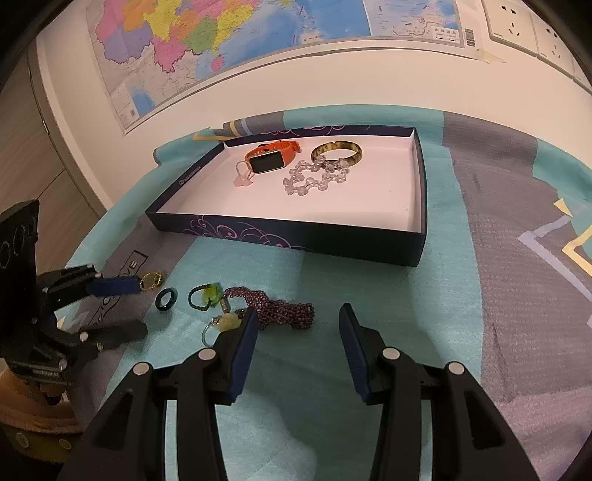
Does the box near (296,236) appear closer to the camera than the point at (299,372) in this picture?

no

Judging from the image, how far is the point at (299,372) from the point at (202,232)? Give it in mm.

Around 159 mm, point to point.

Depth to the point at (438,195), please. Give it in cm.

Depth: 17.6 cm.

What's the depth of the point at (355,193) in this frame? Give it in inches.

It's roughly 7.9 in from the lens.

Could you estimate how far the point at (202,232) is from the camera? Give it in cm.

The point at (202,232) sits about 20.8 cm away.

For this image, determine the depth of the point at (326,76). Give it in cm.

About 26.3 cm.

